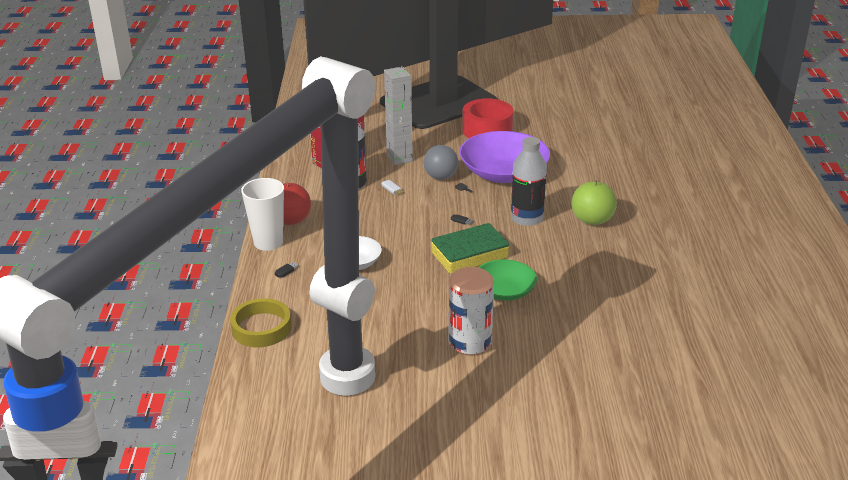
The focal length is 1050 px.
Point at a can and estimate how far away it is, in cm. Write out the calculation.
Location: (470, 310)
Endpoints: (471, 267), (471, 354)
Apparent span = 354 - 267 = 87 px
Physical span ≈ 13.3 cm
Depth = focal length · physical span / apparent span = 1050 · 13.3 / 87 = 160.5 cm
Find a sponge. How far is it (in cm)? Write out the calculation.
Location: (470, 247)
Endpoints: (436, 257), (504, 238)
Apparent span = √((504 - 436)² + (257 - 238)²) = 71 px
Physical span ≈ 12.1 cm
Depth = focal length · physical span / apparent span = 1050 · 12.1 / 71 = 178.9 cm
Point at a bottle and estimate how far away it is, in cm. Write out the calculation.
Location: (528, 184)
Endpoints: (526, 225), (531, 137)
Apparent span = √((531 - 526)² + (225 - 137)²) = 88 px
Physical span ≈ 16.4 cm
Depth = focal length · physical span / apparent span = 1050 · 16.4 / 88 = 195.7 cm
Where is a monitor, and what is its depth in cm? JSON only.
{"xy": [418, 40], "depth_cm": 216.8}
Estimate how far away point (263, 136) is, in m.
1.19
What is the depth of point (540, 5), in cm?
231.9
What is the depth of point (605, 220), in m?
1.85
